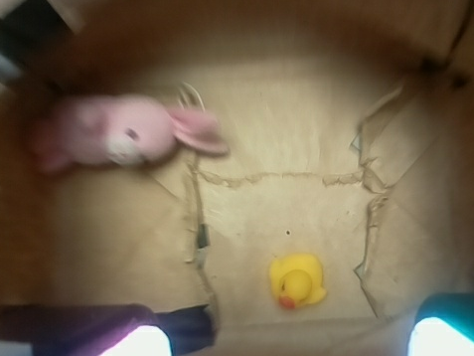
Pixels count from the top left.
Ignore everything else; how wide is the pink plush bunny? ~3.6 centimetres
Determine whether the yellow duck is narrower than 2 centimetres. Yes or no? no
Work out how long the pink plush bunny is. ~10.4 centimetres
